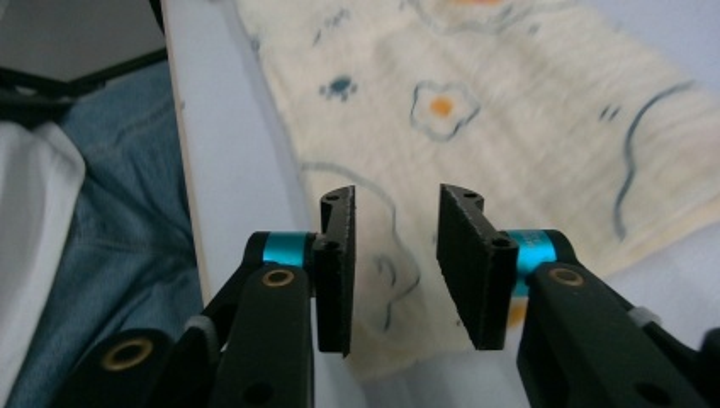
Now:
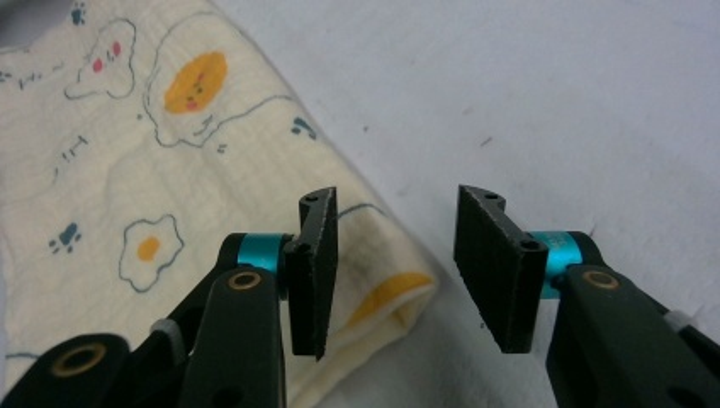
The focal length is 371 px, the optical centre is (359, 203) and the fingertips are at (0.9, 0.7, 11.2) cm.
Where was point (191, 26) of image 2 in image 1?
out of view
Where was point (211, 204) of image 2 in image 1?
[509, 78]
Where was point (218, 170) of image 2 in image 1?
[524, 47]
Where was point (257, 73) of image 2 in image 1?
out of view
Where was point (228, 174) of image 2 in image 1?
[541, 49]
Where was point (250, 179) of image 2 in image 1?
[570, 53]
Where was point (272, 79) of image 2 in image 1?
out of view
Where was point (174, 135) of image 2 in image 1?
[453, 23]
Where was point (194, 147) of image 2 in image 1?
[485, 34]
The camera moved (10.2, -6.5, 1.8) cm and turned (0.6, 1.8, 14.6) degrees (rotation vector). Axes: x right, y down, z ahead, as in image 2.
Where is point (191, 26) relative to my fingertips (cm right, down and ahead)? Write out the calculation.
Match in image 1: out of view, so can't triangulate
Depth by eye ≈ 17.1 cm
Right of the camera ≈ -7.9 cm
Down from the camera ≈ -8.3 cm
Offset = (right, down, depth) - fingertips = (-7.9, -8.3, 17.1) - (0.9, 0.7, 11.2) = (-8.8, -9.0, 5.9) cm
Would the fingertips close on that exact spot? no
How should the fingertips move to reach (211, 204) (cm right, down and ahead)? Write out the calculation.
Match in image 1: (509, 78)
Lens distortion: small
With the camera's turn undone = (509, 78) rotated by (-0.6, -1.8, -14.6) degrees = (460, 52)
Shift in x = 460 - 211 = 249 px
Pixels from centre = 460 - 359 = 101 px
Depth = (focal length · move right - pixels from centre · move ahead) / shift = (371 · 10.2 - 101 · 1.8) / 249 = (3784.2 - 181.8) / 249 = 3602.4 / 249 = 14.5 cm
Right of the camera = (x - centre x) · depth / focal length = (211 - 359) · 14.5 / 371 = -5.8 cm
Down from the camera = (y - centre y) · depth / focal length = (204 - 203) · 14.5 / 371 = 0.0 cm
Offset = (right, down, depth) - fingertips = (-5.8, 0.0, 14.5) - (0.9, 0.7, 11.2) = (-6.7, -0.7, 3.3) cm
Would the fingertips close on that exact spot? no
